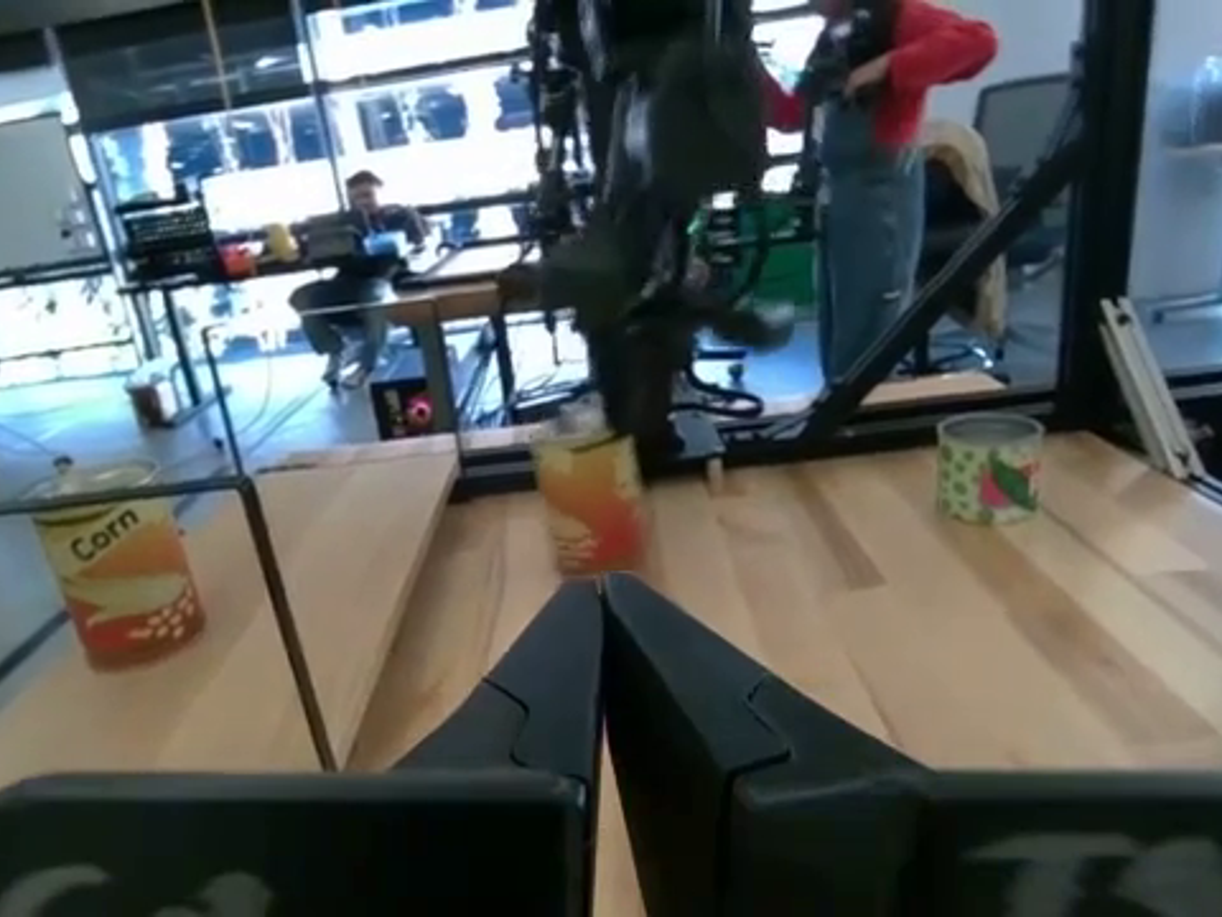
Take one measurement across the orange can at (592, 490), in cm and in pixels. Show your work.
Actual size ~ 6.5 cm
Edges: (544, 499), (640, 483)
Size in the image = sqrt((640 - 544)**2 + (499 - 483)**2) = 97 px
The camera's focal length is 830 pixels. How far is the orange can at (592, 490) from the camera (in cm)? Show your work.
Distance = focal length * actual size / size in the image = 830 * 6.5 / 97 = 55.6 cm
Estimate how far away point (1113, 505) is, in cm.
55.1
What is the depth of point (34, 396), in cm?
391.8
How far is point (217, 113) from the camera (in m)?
3.679
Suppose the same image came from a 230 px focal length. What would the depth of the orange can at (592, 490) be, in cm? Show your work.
Distance = focal length * actual size / size in the image = 230 * 6.5 / 97 = 15.4 cm
